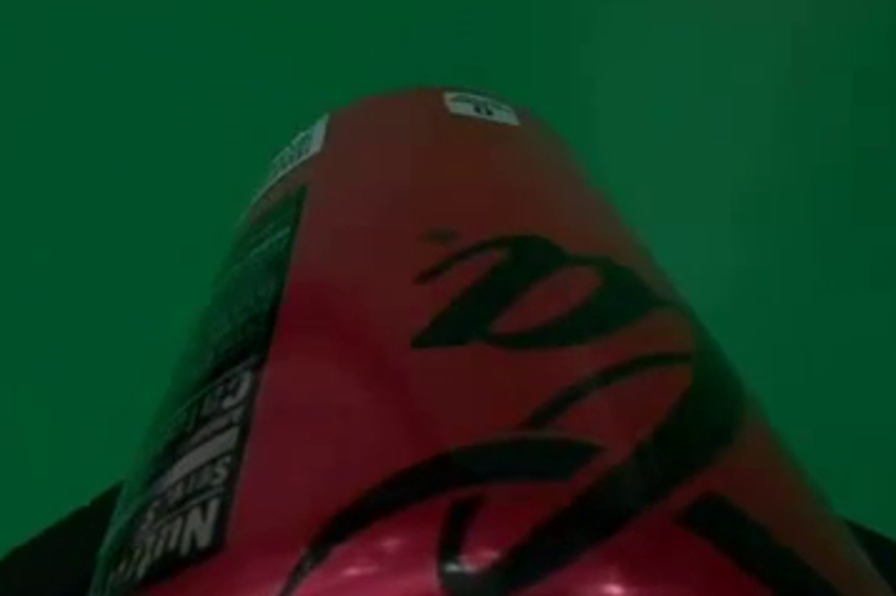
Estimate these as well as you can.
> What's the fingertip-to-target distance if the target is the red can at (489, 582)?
around 5.8 centimeters
